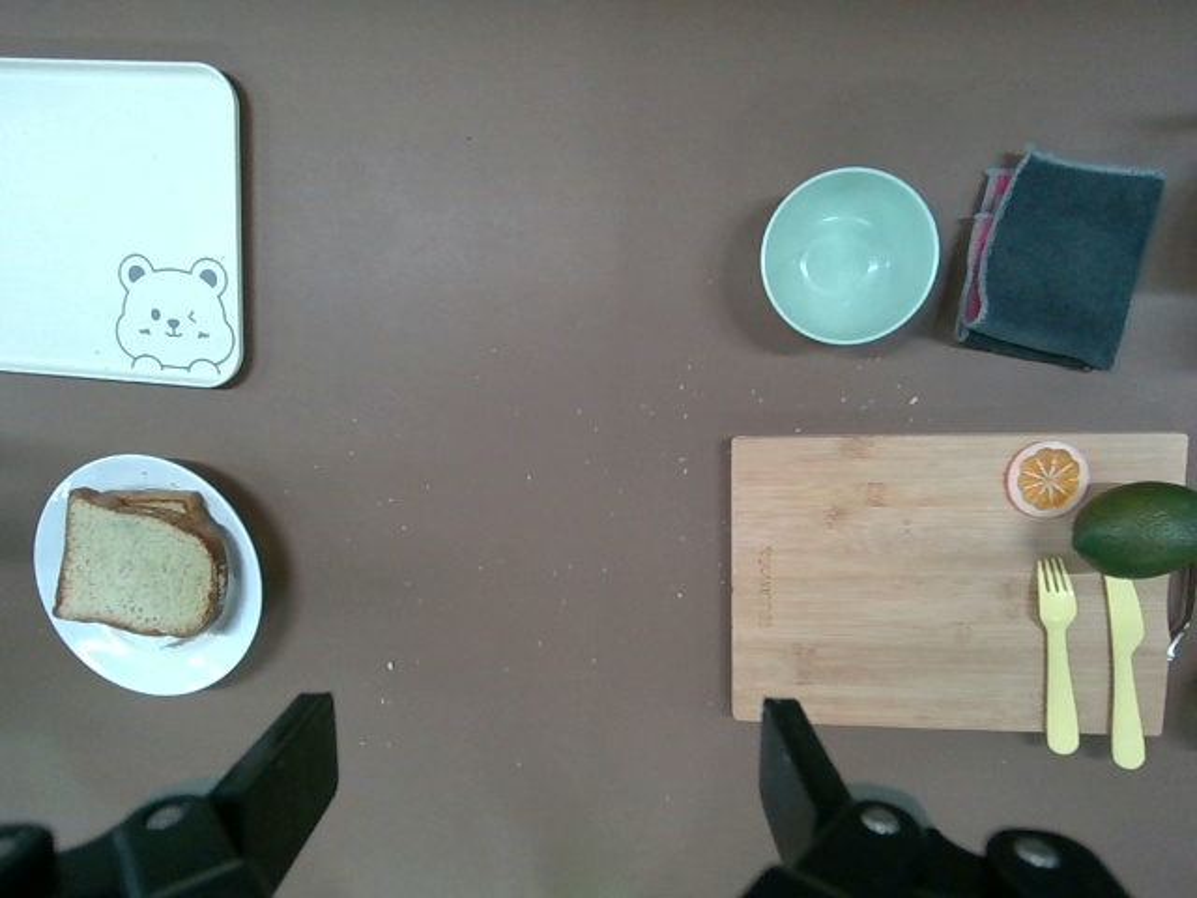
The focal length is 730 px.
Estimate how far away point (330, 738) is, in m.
0.15
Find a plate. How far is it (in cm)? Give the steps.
Pixel: (244, 599)
Edge pixels: (147, 455), (147, 695)
Size in pixels = 695 - 455 = 240 px
Actual size ~ 22.7 cm
Depth = focal length * actual size / size in pixels = 730 * 22.7 / 240 = 69.0 cm
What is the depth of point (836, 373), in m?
0.56
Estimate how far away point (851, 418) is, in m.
0.57
